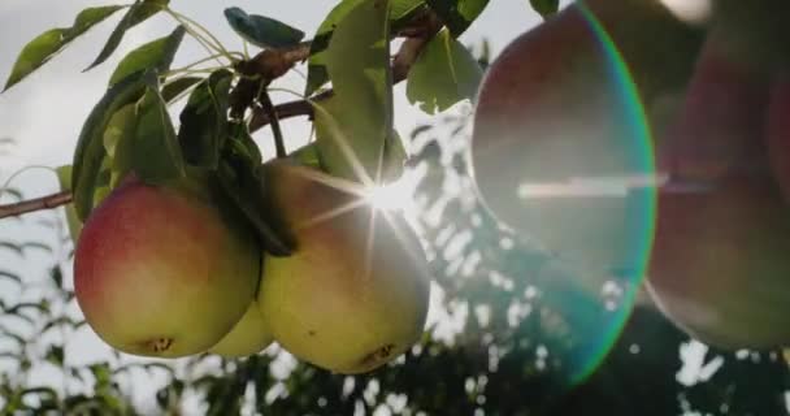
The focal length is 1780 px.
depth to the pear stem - 28.7 inches
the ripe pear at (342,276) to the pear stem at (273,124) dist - 3.1 inches
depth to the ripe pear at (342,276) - 27.1 inches
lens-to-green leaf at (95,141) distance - 26.9 inches
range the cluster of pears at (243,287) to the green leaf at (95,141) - 3.2 inches
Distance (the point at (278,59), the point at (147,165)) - 2.7 inches
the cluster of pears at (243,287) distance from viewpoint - 27.1 inches
